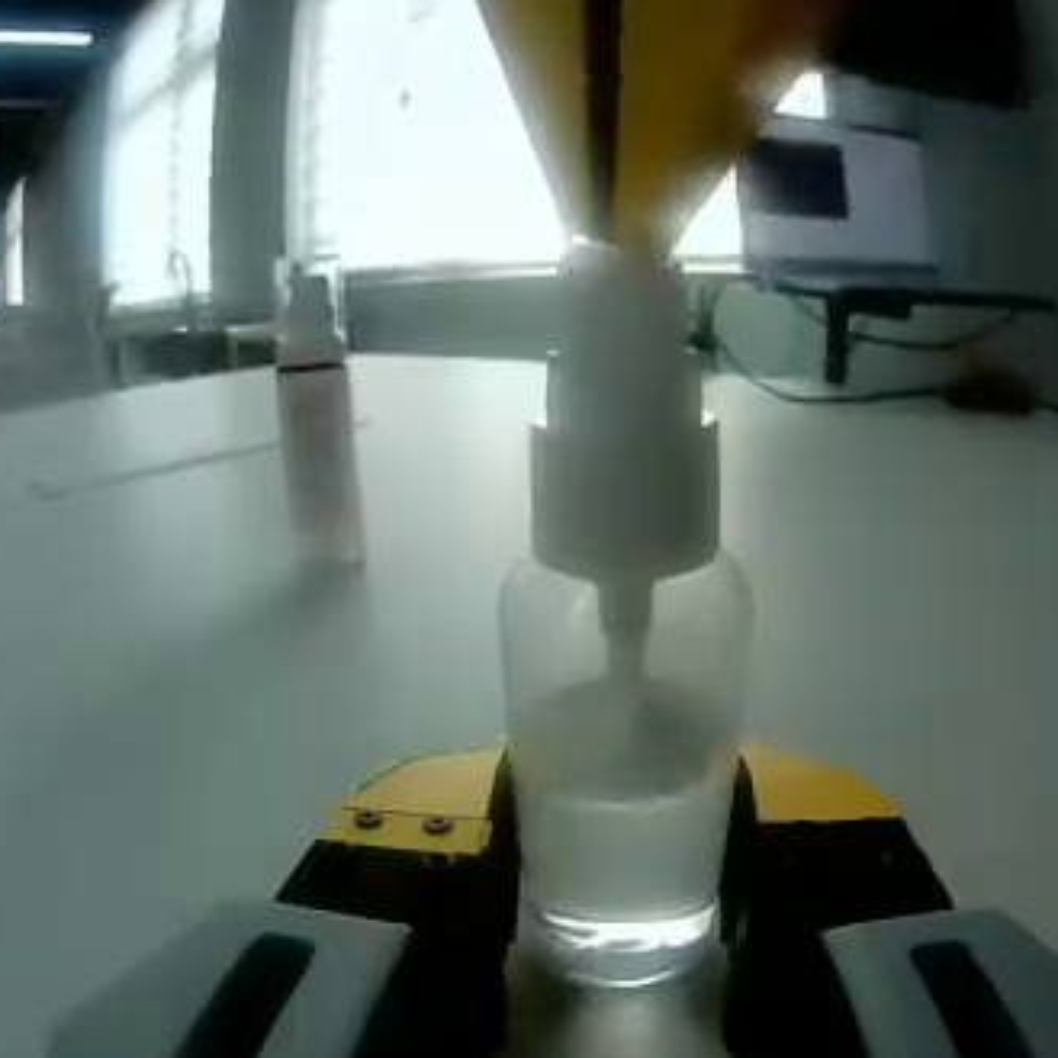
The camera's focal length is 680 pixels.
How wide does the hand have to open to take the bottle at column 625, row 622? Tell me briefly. Around 3.1 cm across.
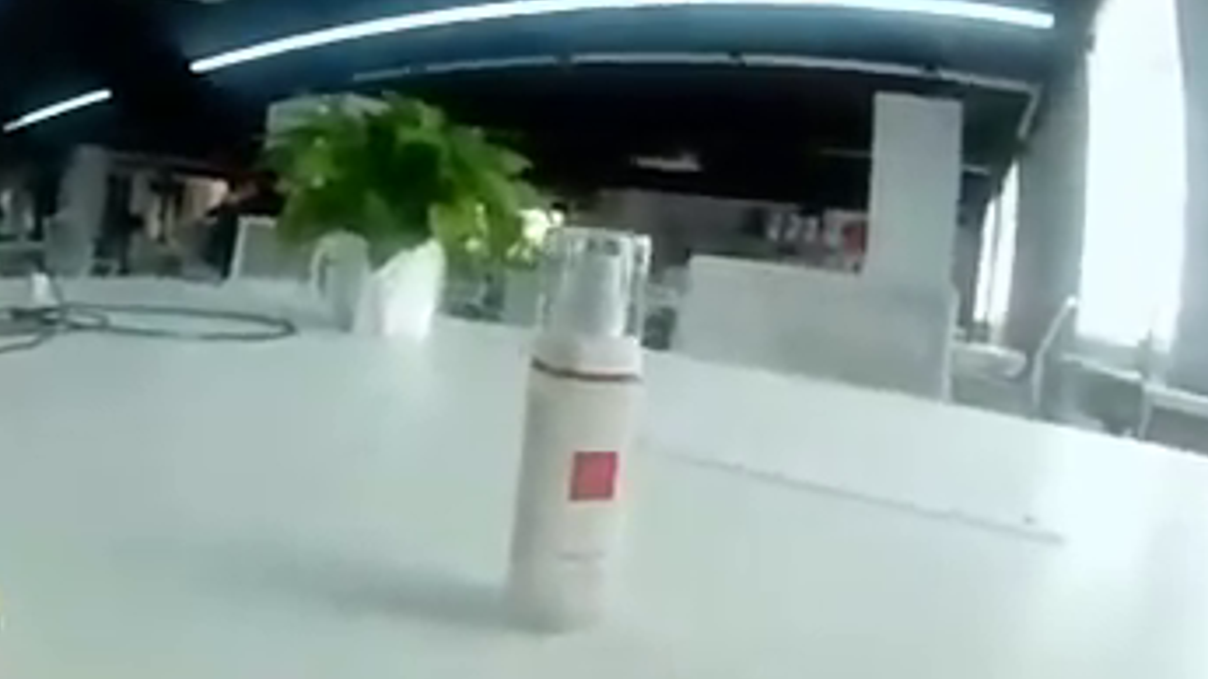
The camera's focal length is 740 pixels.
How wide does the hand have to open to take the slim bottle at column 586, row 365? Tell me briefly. Around 3.1 cm across.
